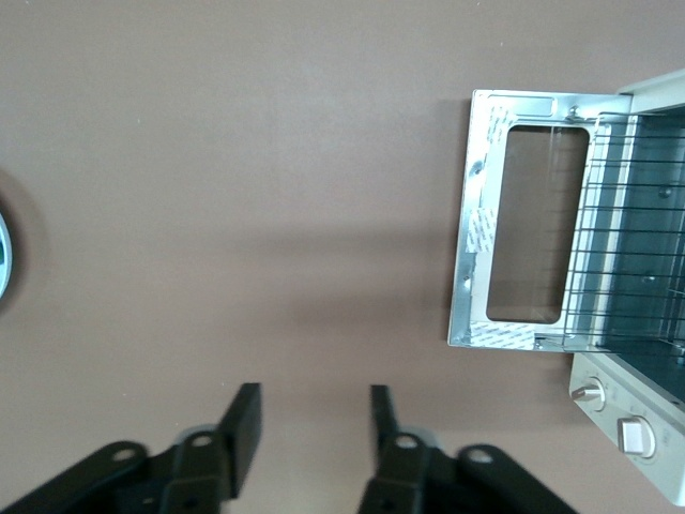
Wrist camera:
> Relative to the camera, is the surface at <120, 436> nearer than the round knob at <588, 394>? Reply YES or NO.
NO
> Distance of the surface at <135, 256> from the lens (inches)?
Looks like 19.9 inches.
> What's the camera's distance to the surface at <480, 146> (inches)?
Roughly 17.4 inches.
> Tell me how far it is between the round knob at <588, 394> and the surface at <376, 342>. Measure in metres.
I'd say 0.246 metres.
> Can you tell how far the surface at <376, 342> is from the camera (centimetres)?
The depth is 53.0 centimetres.
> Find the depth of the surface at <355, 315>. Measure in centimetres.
That's 52.2 centimetres.
